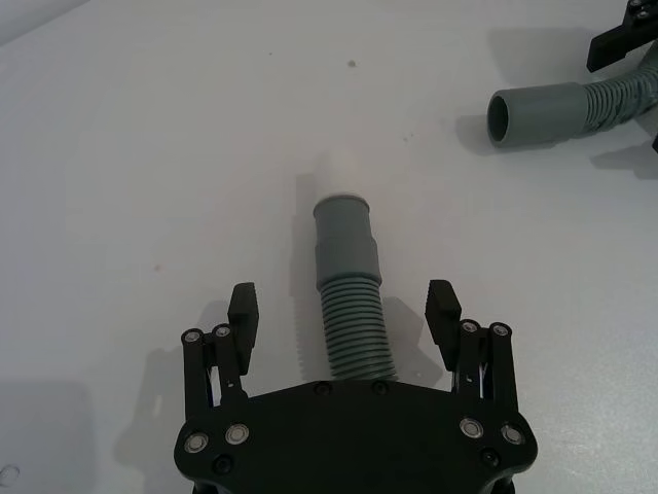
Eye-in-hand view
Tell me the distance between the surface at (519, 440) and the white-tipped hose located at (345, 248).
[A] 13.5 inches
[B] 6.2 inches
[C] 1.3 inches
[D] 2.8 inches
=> D
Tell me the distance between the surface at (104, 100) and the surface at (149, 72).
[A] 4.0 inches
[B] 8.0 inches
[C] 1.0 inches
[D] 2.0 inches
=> C
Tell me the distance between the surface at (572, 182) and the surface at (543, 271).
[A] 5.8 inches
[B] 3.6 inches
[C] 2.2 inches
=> C
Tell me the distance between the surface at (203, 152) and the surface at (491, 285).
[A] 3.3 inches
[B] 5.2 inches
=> B
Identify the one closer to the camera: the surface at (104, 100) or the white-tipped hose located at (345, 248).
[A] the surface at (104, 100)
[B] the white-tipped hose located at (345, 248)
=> B
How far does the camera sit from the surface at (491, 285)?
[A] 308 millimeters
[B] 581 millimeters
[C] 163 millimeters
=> C
